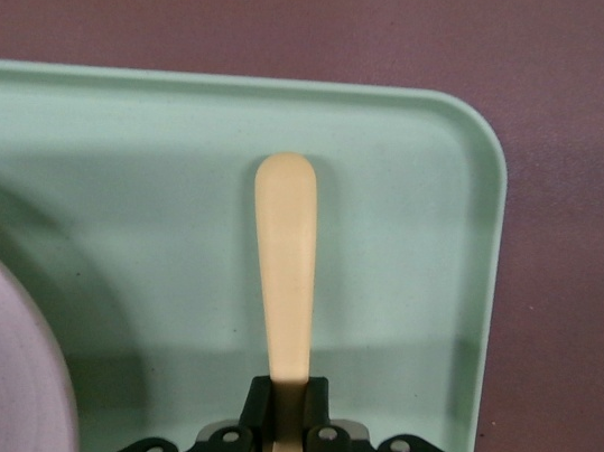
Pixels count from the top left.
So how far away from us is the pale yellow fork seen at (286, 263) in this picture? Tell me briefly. 6.0 inches or so.
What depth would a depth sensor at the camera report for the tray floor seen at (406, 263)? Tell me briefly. Approximately 6.8 inches.
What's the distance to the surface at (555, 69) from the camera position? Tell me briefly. I'd estimate 6.6 inches.
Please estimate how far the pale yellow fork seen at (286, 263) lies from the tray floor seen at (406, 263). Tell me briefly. Just about 2.1 inches.
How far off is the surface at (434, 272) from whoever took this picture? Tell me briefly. About 6.9 inches from the camera.
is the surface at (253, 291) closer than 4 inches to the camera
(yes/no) No.
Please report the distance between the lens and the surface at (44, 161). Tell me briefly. Maybe 6.5 inches.
